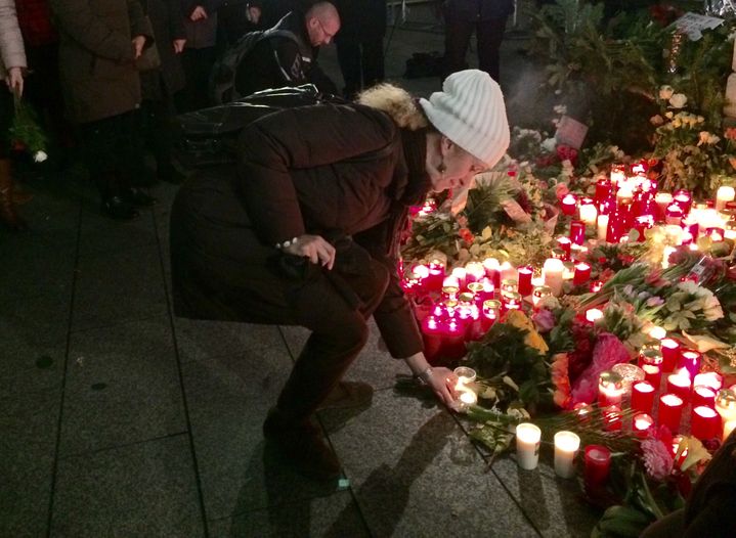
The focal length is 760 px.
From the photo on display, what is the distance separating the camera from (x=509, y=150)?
6492 mm

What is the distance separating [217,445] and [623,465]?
154 centimetres

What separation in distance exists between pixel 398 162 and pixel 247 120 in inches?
19.9

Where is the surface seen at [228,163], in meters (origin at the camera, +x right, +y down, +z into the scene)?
(-0.45, -0.34, 2.45)

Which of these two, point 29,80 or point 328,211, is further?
point 29,80

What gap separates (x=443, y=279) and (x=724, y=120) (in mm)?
2422

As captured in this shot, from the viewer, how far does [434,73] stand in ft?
32.7

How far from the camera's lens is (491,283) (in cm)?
402

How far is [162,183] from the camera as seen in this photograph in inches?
249

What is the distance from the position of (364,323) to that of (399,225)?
418 mm

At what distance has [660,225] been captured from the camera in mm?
4676

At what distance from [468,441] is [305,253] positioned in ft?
3.63

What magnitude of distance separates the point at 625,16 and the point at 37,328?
201 inches

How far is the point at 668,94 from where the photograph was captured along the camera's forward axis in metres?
5.17

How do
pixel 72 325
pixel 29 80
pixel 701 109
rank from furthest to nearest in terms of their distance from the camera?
pixel 29 80
pixel 701 109
pixel 72 325

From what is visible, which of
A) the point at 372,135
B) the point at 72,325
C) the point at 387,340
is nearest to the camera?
the point at 372,135

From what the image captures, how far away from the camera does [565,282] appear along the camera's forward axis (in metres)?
4.10

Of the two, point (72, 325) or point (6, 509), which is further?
point (72, 325)

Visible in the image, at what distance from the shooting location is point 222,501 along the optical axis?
2.70 meters

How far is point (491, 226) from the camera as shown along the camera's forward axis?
4715 millimetres

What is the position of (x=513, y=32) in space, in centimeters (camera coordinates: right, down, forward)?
(237, -386, 1234)

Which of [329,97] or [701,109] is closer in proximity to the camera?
[329,97]

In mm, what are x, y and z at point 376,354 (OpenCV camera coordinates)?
(40, 413, 3654)
